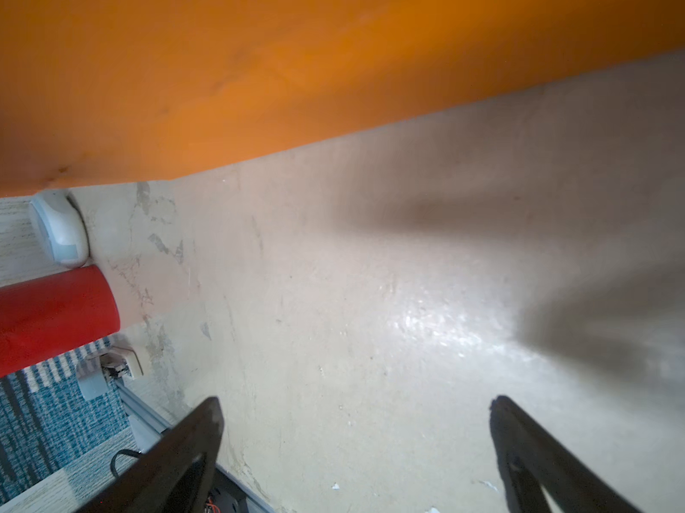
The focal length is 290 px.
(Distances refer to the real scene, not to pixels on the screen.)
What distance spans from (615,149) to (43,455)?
0.811m

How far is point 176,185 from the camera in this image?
0.802ft

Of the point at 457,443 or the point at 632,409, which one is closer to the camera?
the point at 632,409

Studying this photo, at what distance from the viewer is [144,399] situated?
1.594ft

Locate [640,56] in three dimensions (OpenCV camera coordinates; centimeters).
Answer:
(8.1, -5.0, 7.4)

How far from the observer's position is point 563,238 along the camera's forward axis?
0.310 ft

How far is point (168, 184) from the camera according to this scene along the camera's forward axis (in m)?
0.253

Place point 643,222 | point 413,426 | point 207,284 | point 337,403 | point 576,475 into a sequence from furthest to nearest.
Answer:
point 207,284, point 337,403, point 413,426, point 643,222, point 576,475

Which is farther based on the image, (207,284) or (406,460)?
(207,284)

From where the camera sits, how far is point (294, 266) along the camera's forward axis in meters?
0.181

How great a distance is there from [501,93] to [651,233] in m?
0.060

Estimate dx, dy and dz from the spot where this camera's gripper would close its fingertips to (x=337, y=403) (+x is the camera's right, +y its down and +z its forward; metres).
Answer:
(-0.008, 0.040, 0.094)

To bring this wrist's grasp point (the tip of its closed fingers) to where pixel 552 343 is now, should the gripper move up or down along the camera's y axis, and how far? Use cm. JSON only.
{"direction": "up", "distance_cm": 1.9}

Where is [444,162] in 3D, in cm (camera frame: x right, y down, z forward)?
(4.0, -3.5, 11.2)

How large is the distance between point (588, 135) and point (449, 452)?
0.468 feet

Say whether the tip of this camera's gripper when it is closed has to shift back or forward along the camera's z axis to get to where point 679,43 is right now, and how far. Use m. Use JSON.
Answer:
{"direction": "back", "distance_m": 0.027}

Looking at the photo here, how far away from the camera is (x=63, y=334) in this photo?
0.410 metres

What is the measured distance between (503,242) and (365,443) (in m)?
0.145

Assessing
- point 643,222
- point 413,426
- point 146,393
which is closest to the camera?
point 643,222

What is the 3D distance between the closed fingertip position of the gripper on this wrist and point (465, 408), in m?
0.067

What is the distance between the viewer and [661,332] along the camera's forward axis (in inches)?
3.35

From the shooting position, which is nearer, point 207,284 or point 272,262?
point 272,262

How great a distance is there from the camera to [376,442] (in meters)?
0.176

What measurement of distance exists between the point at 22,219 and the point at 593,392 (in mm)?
720

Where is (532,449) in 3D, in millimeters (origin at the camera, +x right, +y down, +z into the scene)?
(48, 46, 71)

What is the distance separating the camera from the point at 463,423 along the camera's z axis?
0.136 metres
